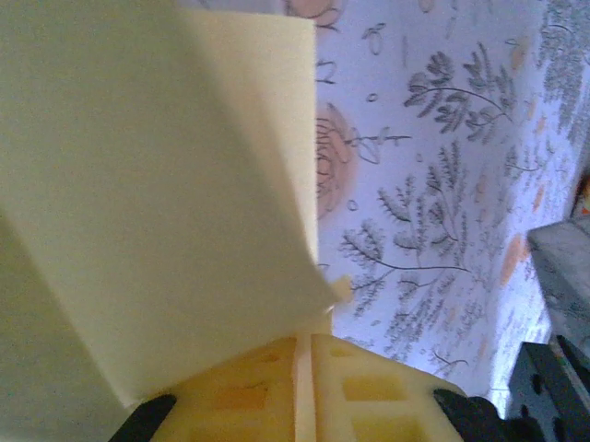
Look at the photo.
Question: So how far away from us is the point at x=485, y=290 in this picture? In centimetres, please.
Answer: 22.4 cm

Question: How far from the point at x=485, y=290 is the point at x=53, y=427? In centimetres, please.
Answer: 22.8 cm

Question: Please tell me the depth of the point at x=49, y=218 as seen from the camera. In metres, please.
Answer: 0.051 m

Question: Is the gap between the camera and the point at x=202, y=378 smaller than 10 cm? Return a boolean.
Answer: true

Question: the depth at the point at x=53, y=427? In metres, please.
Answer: 0.059 m

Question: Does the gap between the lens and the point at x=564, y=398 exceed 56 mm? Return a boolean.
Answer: true

